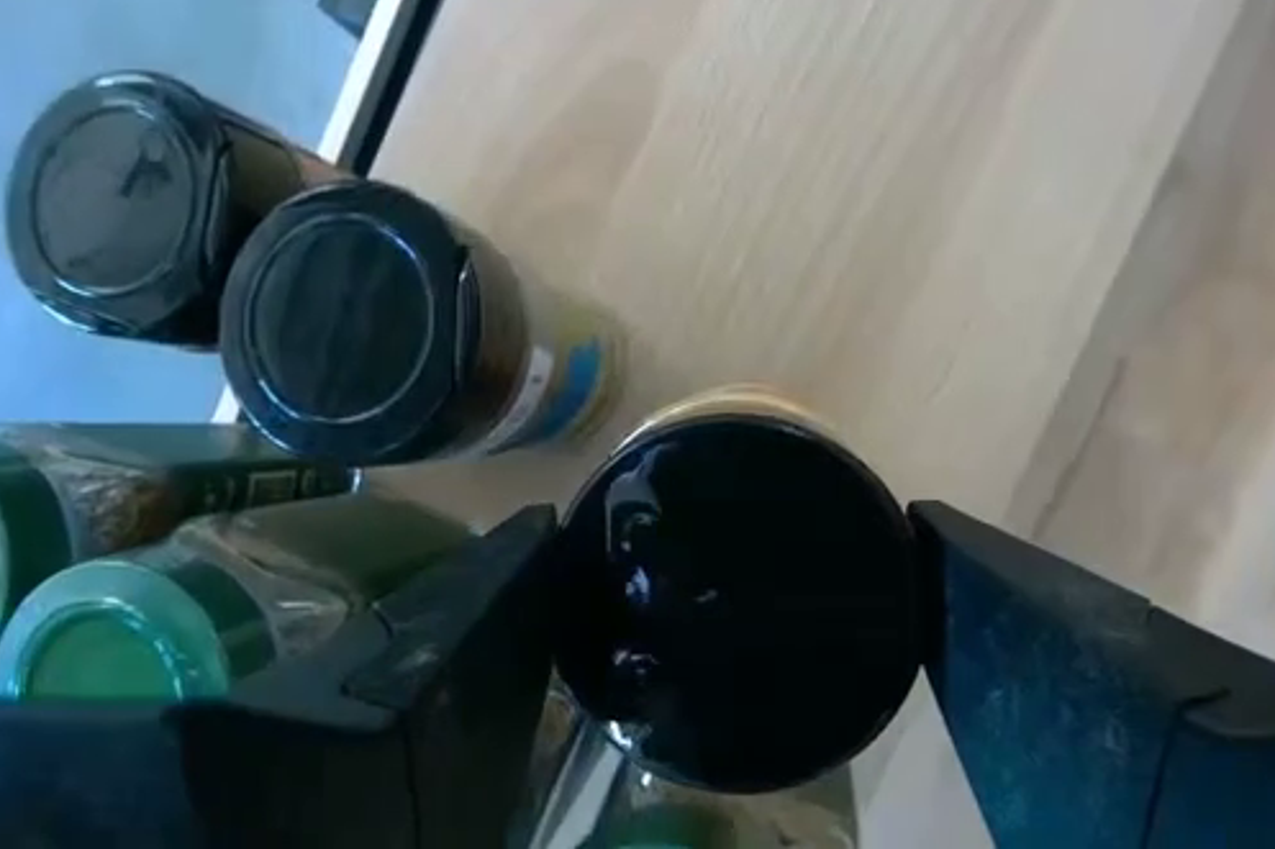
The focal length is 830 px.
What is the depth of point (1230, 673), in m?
0.06
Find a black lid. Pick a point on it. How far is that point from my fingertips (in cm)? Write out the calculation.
Where the fingertips would meet: pixel (734, 539), depth ≈ 11.0 cm
Black lid: pixel (352, 306), depth ≈ 12.2 cm
Forward = object depth - fingertip depth = 12.2 - 11.0 = 1.2 cm
Right of the fingertips ≈ -5.5 cm
Down from the fingertips ≈ -3.2 cm
Straight-line distance = √(forward² + right² + down²) = √(1.2² + (-5.5)² + (-3.2)²) = 6.5 cm
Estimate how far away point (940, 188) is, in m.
0.21
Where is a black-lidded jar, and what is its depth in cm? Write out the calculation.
Pixel: (152, 178)
Opposite edges: (87, 328), (215, 103)
Apparent size = √((215 - 87)² + (328 - 103)²) = 259 px
Actual size ≈ 4.2 cm
Distance from the camera = focal length × actual size / apparent size = 830 × 4.2 / 259 = 13.5 cm
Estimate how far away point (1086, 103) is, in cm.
20.2
